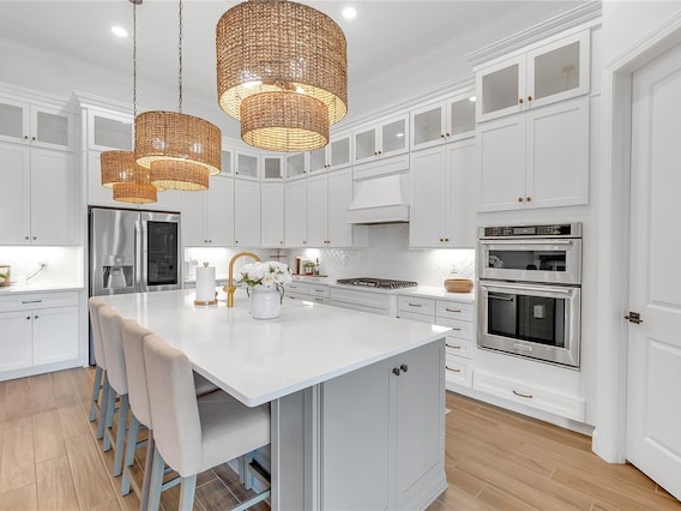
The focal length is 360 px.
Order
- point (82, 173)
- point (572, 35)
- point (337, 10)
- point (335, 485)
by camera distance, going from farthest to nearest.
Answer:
point (82, 173) → point (337, 10) → point (572, 35) → point (335, 485)

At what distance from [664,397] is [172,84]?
5.72m

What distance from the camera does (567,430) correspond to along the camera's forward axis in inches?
98.6

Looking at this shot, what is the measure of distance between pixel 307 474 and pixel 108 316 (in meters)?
1.33

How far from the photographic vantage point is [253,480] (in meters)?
1.89

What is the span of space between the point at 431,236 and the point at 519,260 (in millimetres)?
990

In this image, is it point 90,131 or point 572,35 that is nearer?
point 572,35

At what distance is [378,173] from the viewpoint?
158 inches

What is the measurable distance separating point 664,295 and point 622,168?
0.80 m

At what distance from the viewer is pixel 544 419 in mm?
2618

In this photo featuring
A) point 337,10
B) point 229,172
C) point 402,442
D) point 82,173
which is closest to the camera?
point 402,442

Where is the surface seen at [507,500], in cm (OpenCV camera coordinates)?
(87, 128, 182)

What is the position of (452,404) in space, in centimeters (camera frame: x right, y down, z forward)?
(95, 125, 295)

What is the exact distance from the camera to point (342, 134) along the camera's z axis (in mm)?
4474

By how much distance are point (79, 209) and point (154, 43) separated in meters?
1.93

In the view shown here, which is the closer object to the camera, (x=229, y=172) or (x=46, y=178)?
(x=46, y=178)

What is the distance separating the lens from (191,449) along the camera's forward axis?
4.22 feet

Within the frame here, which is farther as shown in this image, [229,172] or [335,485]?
[229,172]

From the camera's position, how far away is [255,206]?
5.36 m

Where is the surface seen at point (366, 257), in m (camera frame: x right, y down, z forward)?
(0.35, 0.02, 4.68)

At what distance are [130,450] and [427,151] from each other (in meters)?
3.29

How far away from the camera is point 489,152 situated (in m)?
2.89

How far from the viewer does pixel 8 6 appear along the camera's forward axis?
128 inches
